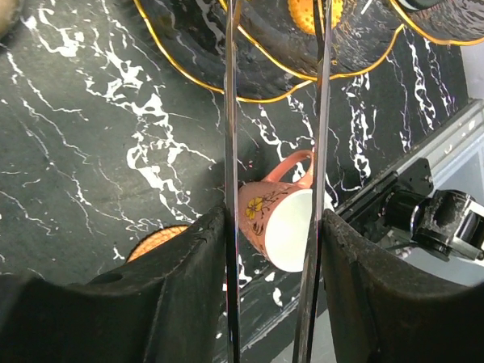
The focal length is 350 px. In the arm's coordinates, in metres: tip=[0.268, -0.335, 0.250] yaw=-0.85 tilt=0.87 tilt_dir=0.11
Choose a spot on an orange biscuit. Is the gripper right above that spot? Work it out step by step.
Orange biscuit: at (300, 17)
Going straight down, the gripper lands at: (141, 150)
Error right in the image ≈ 0.094 m
Error up in the image ≈ 0.110 m
Image right, in the arm's axes = (cos(yaw), sin(yaw)) = (cos(-0.85), sin(-0.85)) = (0.660, -0.751)
Image up, in the arm's axes = (-sin(yaw), cos(yaw)) = (0.751, 0.660)
Move = error right × image right + error up × image up = 0.094 × (0.660, -0.751) + 0.110 × (0.751, 0.660) = (0.145, 0.002) m
Goal = tip + move = (0.268, -0.335) + (0.145, 0.002) = (0.413, -0.333) m
Length of the move = √(0.145² + 0.002²) = 0.145 m
Lined up (within 0.02 m)? 0.145 ≥ 0.02, so no
